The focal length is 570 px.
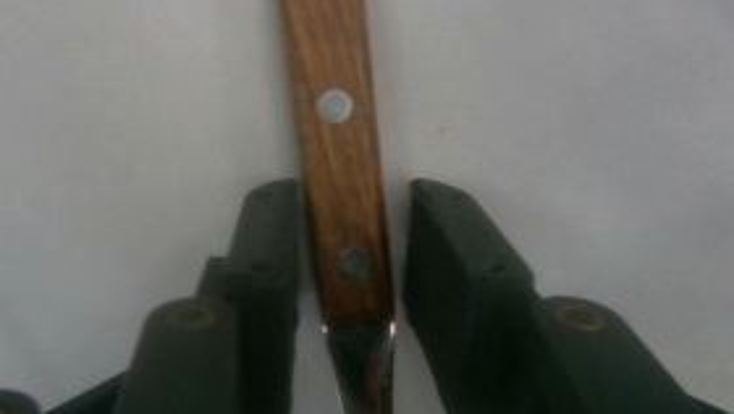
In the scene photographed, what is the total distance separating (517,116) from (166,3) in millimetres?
71

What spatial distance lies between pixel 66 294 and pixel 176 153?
0.036m

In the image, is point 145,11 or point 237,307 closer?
point 237,307

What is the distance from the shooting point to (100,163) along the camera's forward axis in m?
0.106

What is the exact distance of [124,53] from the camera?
0.104m

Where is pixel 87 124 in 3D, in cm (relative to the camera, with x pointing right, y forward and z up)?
(-5.4, 10.5, 1.6)

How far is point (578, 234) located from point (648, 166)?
0.019m

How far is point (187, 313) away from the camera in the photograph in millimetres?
66

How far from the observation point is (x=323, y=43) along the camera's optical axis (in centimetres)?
8.3

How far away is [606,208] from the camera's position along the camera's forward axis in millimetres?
116

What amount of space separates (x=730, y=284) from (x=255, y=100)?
0.099m

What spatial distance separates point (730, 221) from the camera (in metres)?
0.119

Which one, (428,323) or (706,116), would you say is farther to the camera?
(706,116)

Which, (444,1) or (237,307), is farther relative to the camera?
(444,1)

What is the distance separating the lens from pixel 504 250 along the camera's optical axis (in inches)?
3.00

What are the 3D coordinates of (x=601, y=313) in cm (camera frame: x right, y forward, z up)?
(2.7, 7.1, -1.2)

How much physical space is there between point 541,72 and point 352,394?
0.069 m

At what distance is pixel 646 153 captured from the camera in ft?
0.380

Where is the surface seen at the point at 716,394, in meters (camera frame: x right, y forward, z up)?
(0.069, 0.122, -0.037)

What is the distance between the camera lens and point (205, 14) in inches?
4.13

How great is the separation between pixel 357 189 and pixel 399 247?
1.7 cm
